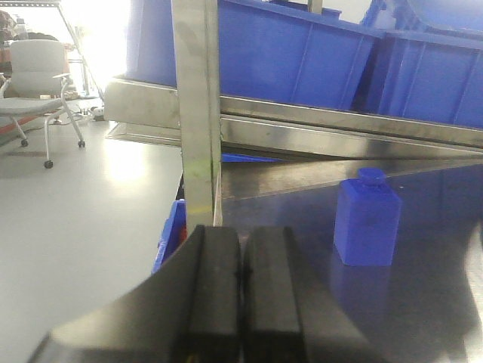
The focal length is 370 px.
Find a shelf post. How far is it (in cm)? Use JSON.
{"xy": [197, 113], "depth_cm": 56.7}
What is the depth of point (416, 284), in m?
0.32
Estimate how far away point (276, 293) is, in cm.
8.1
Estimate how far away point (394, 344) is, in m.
0.26
